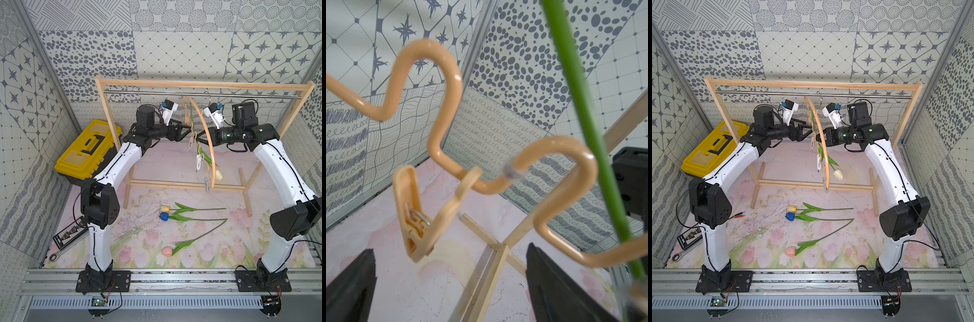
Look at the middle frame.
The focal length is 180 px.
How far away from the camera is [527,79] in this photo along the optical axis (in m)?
0.604

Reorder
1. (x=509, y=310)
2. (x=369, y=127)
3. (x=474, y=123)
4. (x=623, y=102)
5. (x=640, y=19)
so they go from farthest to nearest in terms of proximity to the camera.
(x=474, y=123)
(x=623, y=102)
(x=640, y=19)
(x=509, y=310)
(x=369, y=127)

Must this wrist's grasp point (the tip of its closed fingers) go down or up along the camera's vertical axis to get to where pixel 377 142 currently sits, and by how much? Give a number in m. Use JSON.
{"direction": "up", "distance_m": 0.090}

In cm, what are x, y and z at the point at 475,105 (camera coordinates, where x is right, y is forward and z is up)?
(-5.0, 69.0, 19.8)

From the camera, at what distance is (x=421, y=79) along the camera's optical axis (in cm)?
43.6

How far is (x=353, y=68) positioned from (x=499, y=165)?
585 mm

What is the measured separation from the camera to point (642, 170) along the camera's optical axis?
14.5 centimetres

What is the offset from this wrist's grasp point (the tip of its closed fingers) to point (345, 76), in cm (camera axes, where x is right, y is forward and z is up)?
(-20.2, 14.9, 17.2)

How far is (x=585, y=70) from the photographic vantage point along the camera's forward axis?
1.812 feet

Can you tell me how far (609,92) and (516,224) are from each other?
44.4 cm

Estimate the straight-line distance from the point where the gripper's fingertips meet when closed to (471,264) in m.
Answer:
0.411

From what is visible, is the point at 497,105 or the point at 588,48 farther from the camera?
the point at 497,105

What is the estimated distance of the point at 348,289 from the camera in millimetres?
63

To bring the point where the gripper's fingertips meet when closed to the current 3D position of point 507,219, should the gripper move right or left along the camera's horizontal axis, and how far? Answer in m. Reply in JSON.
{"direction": "right", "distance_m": 0.080}

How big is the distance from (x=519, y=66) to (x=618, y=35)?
0.233 meters

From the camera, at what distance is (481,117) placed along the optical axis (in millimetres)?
700

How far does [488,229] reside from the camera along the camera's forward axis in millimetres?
565

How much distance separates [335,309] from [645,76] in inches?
26.85

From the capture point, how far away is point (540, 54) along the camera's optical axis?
0.568 m

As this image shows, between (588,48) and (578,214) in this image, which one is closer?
(588,48)

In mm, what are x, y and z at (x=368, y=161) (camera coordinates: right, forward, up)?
(-291, 396, 0)

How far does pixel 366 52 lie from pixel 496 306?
0.537 meters

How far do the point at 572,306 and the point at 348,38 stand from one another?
0.345 meters

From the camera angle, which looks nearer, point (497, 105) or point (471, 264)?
point (471, 264)

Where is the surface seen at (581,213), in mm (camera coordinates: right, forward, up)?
(323, 728, -174)

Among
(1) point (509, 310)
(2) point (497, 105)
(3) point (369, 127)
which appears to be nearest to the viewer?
(3) point (369, 127)

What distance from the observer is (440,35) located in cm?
42.0
